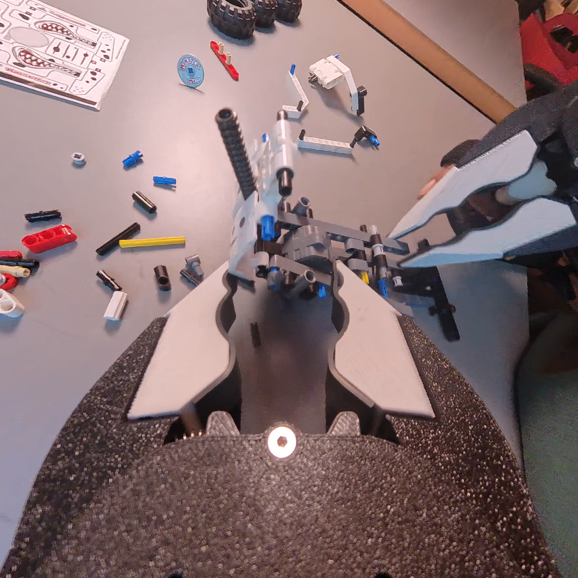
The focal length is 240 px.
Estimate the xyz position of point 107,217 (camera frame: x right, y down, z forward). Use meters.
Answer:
(-0.123, -0.048, 0.164)

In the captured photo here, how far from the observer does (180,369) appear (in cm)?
7.2

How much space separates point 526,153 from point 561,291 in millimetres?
1514

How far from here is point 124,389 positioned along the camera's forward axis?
0.218 ft

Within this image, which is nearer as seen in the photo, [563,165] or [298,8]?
[563,165]

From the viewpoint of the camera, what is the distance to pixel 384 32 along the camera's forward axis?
449 millimetres

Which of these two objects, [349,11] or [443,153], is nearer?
[443,153]

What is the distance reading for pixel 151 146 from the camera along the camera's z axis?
0.198m

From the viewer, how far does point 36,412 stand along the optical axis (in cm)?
11.8

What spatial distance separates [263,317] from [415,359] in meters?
0.114

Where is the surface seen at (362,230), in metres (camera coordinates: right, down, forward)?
(0.061, -0.049, 0.202)

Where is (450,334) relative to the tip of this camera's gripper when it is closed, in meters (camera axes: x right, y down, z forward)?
(0.146, 0.055, 0.067)

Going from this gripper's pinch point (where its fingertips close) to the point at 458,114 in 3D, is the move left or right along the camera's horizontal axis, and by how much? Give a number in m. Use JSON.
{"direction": "right", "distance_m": 0.302}

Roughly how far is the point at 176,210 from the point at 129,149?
6.4cm

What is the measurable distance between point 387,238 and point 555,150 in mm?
107

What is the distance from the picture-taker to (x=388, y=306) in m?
0.099

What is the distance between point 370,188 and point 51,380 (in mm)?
303

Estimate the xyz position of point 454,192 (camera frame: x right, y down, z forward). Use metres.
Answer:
(0.115, -0.067, 0.168)

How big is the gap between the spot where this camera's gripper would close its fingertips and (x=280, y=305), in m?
0.040

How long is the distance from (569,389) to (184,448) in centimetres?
29.2

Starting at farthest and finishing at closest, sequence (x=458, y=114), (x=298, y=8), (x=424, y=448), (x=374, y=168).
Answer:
1. (x=458, y=114)
2. (x=298, y=8)
3. (x=374, y=168)
4. (x=424, y=448)

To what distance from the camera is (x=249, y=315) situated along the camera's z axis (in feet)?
0.563

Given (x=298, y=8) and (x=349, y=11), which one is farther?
(x=349, y=11)

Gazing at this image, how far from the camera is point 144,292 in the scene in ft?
0.508

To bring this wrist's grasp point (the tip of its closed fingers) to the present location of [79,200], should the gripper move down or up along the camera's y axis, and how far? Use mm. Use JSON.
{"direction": "up", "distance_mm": 45}

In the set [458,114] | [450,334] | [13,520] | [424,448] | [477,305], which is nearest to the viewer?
[424,448]

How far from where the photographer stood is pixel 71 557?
0.038 m
